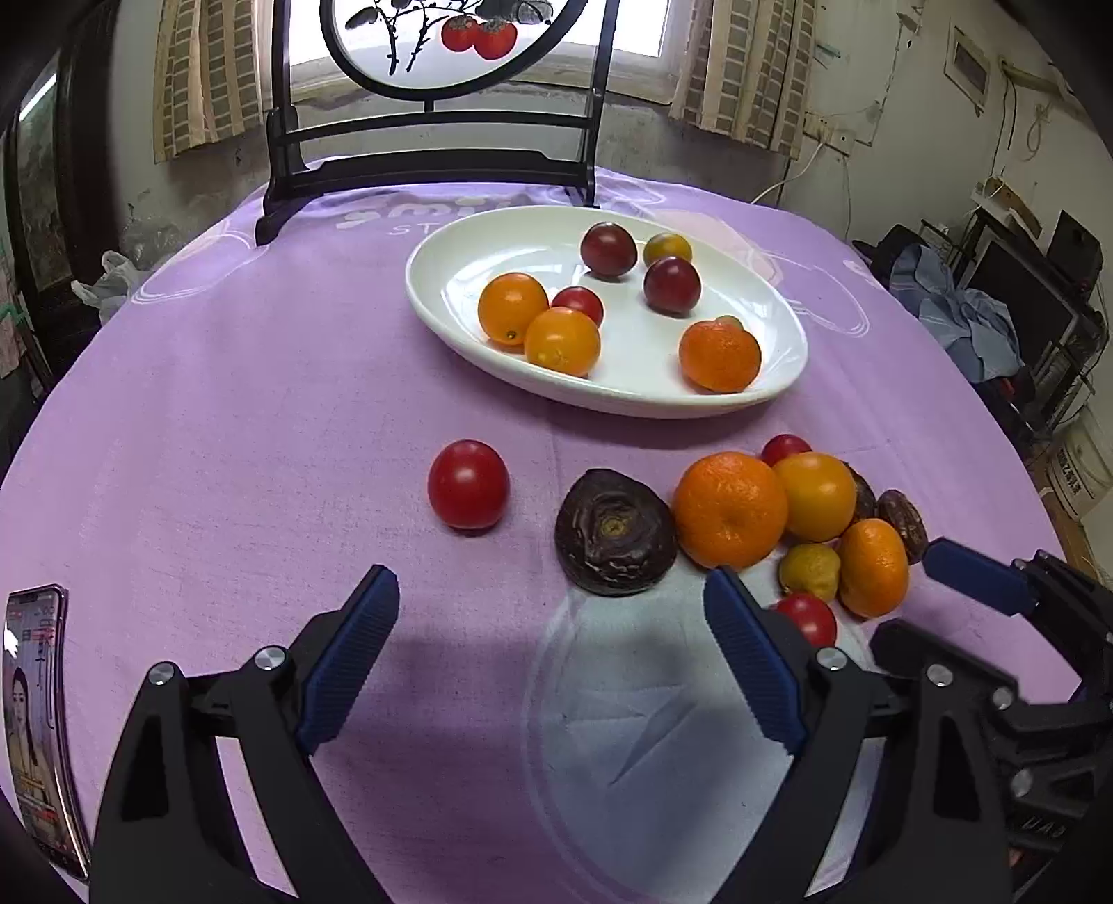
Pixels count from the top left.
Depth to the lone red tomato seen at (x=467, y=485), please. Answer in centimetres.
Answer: 14.6 centimetres.
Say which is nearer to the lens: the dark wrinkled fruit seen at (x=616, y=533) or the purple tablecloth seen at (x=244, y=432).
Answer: The dark wrinkled fruit.
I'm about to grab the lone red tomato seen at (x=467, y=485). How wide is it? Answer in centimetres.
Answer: 3.0 centimetres.
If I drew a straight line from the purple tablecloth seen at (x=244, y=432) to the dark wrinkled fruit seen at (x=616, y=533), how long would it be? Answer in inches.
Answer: 7.2 inches.
